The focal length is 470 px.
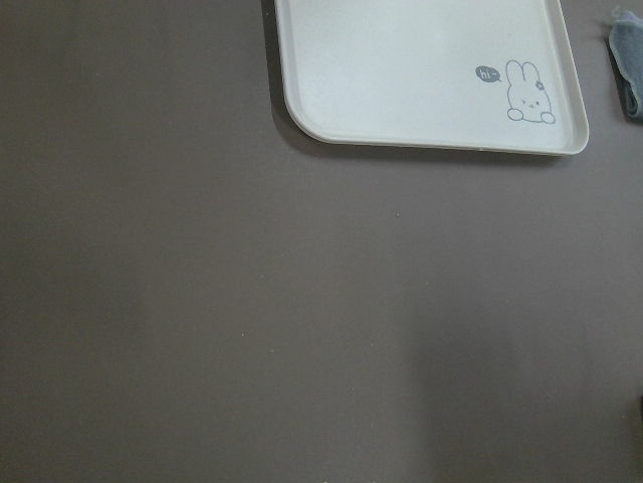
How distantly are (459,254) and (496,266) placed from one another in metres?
0.038

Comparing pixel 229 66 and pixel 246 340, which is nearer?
pixel 246 340

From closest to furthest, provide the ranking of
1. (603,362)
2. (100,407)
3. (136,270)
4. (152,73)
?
(100,407), (136,270), (152,73), (603,362)

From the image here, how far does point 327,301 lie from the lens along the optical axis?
1.058 feet

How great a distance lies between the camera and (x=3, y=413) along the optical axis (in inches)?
9.46

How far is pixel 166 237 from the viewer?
0.290m

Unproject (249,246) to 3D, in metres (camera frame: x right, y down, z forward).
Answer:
(-0.048, 0.001, 0.310)

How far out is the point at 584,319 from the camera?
412 millimetres

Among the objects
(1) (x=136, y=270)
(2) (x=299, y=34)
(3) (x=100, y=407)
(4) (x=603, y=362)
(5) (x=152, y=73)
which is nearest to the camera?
(3) (x=100, y=407)

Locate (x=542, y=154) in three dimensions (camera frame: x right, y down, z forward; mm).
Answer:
(203, -83, 431)

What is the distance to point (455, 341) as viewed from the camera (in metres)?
0.356

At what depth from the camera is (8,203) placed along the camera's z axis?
0.858 ft

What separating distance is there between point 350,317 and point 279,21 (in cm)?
22.6

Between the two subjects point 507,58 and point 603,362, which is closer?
point 603,362

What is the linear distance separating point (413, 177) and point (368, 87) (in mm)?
81

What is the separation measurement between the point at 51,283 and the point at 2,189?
6.0 centimetres

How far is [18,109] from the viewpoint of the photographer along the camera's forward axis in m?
0.273

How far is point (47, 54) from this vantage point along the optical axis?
0.286 meters

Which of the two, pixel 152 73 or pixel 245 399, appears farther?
pixel 152 73

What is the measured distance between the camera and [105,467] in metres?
0.253

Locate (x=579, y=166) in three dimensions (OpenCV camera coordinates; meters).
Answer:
(0.249, -0.075, 0.452)

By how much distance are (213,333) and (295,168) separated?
0.128 metres

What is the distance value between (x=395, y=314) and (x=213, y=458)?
0.505 ft
